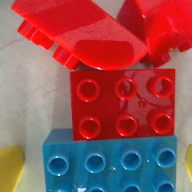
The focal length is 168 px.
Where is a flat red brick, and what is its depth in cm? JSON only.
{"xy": [124, 104], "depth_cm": 7.4}
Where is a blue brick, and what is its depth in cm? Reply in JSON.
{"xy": [109, 158], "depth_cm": 7.6}
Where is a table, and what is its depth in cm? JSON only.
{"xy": [3, 94], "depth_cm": 8.9}
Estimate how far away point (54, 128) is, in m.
0.09
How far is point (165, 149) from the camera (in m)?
0.07
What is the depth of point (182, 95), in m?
0.10
